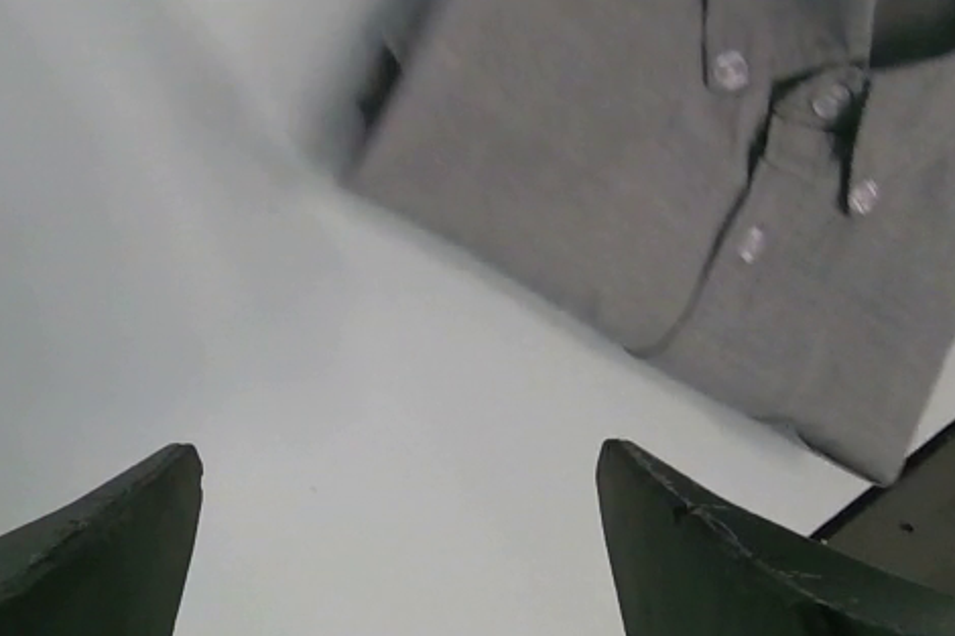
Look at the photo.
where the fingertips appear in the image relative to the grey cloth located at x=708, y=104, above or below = below
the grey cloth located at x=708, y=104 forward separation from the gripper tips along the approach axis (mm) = 151
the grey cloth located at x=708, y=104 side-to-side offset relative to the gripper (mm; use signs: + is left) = -104
